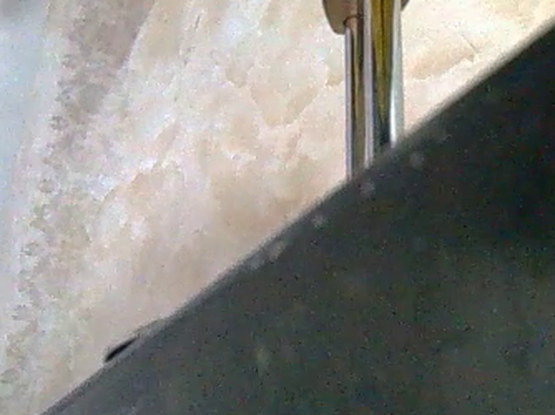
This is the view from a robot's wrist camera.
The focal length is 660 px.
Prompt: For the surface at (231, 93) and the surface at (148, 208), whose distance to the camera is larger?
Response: the surface at (148, 208)

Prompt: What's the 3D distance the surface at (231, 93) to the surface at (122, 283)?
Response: about 114 millimeters

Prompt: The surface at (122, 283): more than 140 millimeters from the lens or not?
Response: yes

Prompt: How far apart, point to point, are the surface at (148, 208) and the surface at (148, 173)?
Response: about 17 millimeters

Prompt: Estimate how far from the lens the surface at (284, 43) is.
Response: about 213 millimeters

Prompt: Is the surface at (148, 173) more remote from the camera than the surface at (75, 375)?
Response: no

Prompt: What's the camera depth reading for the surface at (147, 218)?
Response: about 295 millimeters

